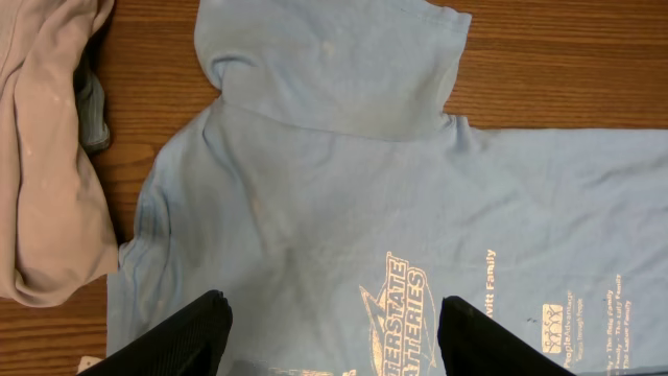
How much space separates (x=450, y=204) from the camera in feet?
0.89

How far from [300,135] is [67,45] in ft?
0.49

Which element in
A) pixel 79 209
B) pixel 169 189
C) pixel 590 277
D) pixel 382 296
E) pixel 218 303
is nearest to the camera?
pixel 218 303

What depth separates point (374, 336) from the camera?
10.40 inches

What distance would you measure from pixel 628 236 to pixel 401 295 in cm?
21.0

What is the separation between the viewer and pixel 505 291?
278 mm

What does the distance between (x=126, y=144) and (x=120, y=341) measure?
0.14 m

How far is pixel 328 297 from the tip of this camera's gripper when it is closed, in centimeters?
17.1

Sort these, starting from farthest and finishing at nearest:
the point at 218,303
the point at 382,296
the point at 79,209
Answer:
the point at 382,296, the point at 79,209, the point at 218,303

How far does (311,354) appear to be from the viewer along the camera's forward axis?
25.8 cm

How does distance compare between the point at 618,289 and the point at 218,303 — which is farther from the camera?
the point at 618,289

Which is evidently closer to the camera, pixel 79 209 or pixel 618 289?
pixel 79 209

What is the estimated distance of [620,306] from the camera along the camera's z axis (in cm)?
29.3

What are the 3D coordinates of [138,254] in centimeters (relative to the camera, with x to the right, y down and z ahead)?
(-14.1, 4.7, 24.0)

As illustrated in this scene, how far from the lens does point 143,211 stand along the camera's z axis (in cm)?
24.0

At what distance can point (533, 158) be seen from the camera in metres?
0.28

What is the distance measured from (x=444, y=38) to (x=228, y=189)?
20.6cm

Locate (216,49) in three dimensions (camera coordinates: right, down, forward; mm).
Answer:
(-87, -102, 246)

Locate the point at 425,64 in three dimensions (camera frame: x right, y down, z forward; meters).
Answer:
(0.071, -0.098, 0.267)

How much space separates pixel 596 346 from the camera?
29.0cm

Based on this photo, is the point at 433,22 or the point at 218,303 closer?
the point at 218,303

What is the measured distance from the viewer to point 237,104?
0.25 m

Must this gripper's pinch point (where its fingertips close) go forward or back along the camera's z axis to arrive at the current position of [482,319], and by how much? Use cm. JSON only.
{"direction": "back", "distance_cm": 1.9}

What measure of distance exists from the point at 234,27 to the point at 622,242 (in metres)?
0.37

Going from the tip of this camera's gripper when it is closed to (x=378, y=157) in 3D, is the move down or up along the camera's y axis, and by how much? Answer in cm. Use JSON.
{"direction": "up", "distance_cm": 5.8}

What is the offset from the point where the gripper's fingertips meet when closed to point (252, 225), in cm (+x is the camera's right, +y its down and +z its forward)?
(-6.1, -0.7, 15.6)

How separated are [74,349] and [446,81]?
0.34m
